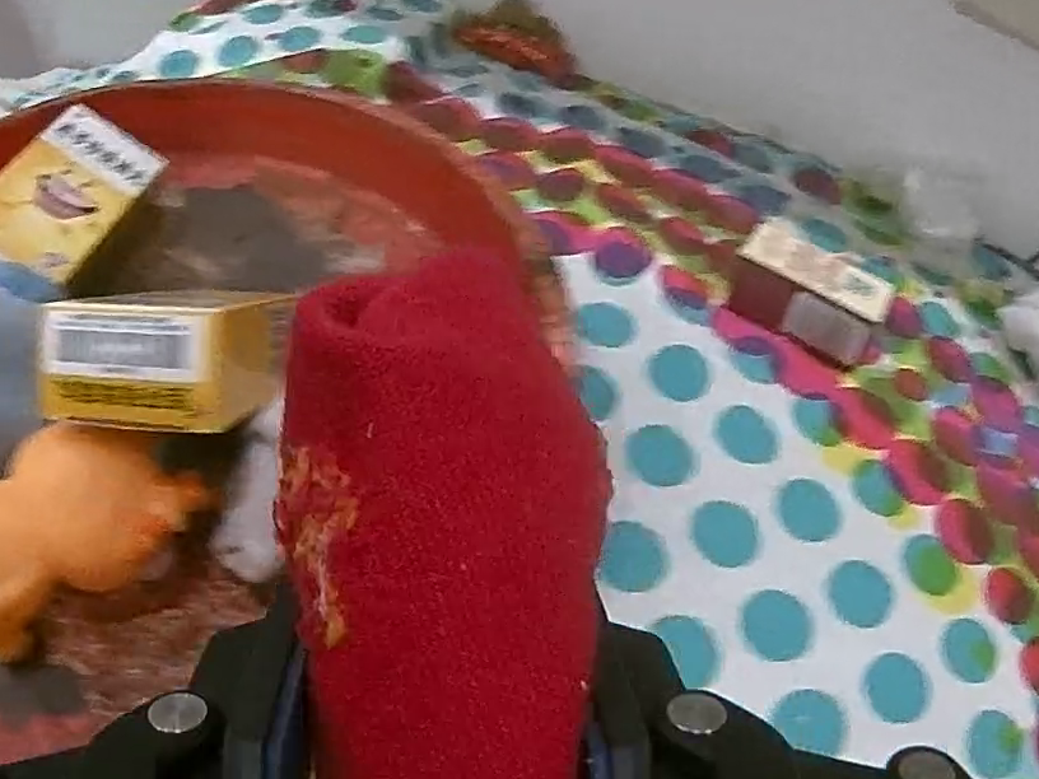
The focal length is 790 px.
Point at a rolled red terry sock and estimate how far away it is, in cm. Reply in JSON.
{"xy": [443, 521], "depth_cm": 8.0}
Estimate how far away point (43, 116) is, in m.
0.324
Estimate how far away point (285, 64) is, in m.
0.379
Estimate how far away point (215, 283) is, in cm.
29.6
